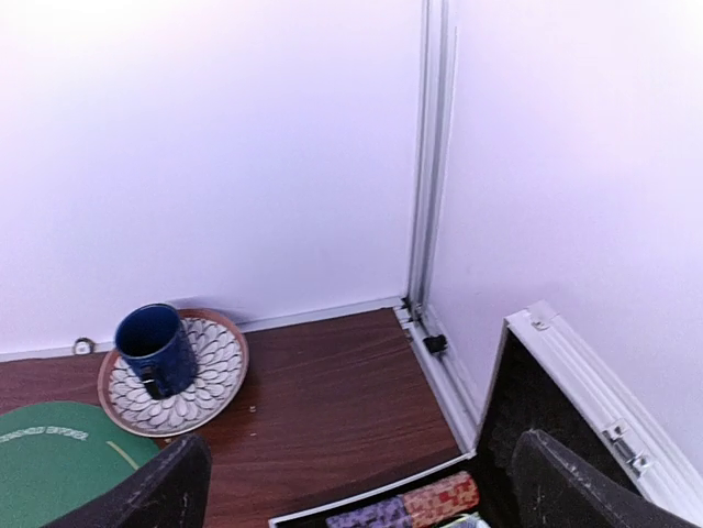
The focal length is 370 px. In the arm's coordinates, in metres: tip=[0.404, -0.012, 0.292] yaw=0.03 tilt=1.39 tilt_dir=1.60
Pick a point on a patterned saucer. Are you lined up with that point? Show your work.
Patterned saucer: pixel (218, 341)
Spot straight below the gripper: below the picture
Gap right in the picture ≈ -0.195 m
Gap up in the picture ≈ 0.285 m
Picture right, in the arm's axes = (cos(yaw), sin(yaw)) = (cos(0.03), sin(0.03)) = (1.000, 0.030)
Picture up, in the arm's axes = (-sin(yaw), cos(yaw)) = (-0.030, 1.000)
Move = gap right * picture right + gap up * picture up = -0.195 * (1.000, 0.030) + 0.285 * (-0.030, 1.000) = (-0.204, 0.279) m
Goal = tip + move = (0.404, -0.012) + (-0.204, 0.279) = (0.200, 0.267) m
Distance to move = sqrt((-0.204)^2 + 0.279^2) = 0.346 m
Lined up (within 0.02 m)? 0.346 >= 0.02, so no
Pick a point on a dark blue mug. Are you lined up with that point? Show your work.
Dark blue mug: pixel (149, 356)
Spot straight below the gripper: below the picture
Gap right in the picture ≈ -0.225 m
Gap up in the picture ≈ 0.183 m
Picture right, in the arm's axes = (cos(yaw), sin(yaw)) = (cos(0.03), sin(0.03)) = (1.000, 0.030)
Picture up, in the arm's axes = (-sin(yaw), cos(yaw)) = (-0.030, 1.000)
Move = gap right * picture right + gap up * picture up = -0.225 * (1.000, 0.030) + 0.183 * (-0.030, 1.000) = (-0.230, 0.176) m
Goal = tip + move = (0.404, -0.012) + (-0.230, 0.176) = (0.174, 0.164) m
Distance to move = sqrt((-0.230)^2 + 0.176^2) = 0.290 m
Lined up (within 0.02 m)? 0.290 >= 0.02, so no
